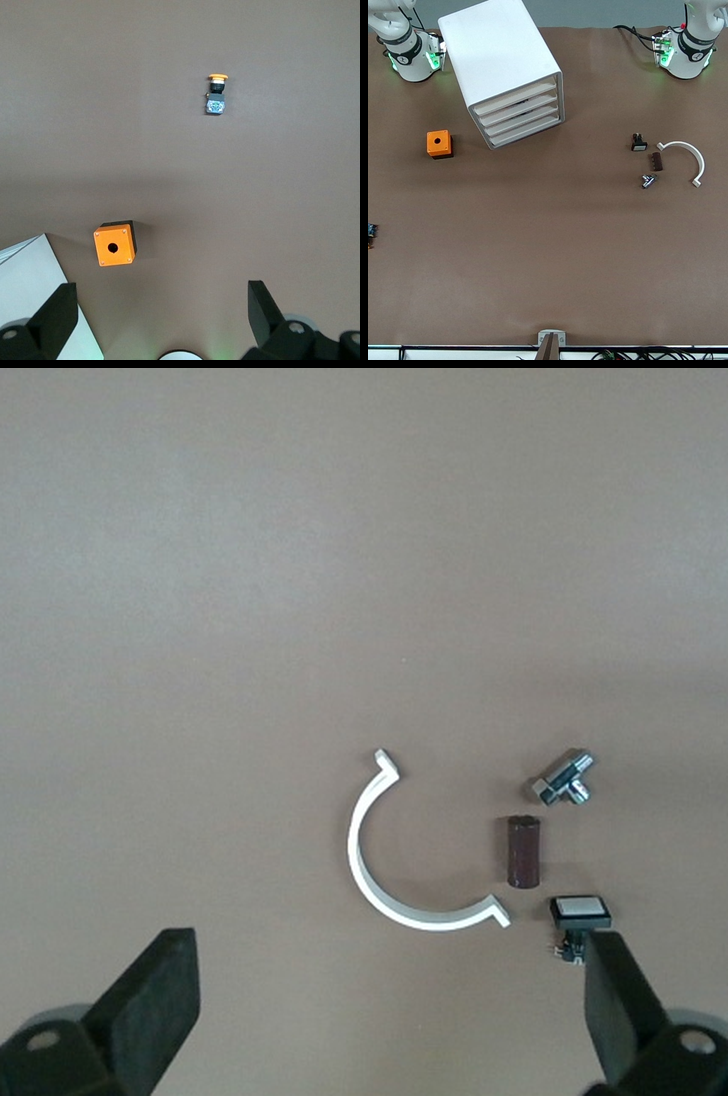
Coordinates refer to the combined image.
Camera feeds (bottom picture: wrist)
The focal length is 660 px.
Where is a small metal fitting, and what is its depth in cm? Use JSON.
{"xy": [572, 779], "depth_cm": 59.0}
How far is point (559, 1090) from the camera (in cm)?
66.2
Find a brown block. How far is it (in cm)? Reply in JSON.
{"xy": [525, 849], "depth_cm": 59.2}
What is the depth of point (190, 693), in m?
0.577
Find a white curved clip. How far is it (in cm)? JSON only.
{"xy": [372, 886], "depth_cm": 60.3}
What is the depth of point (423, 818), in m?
0.606
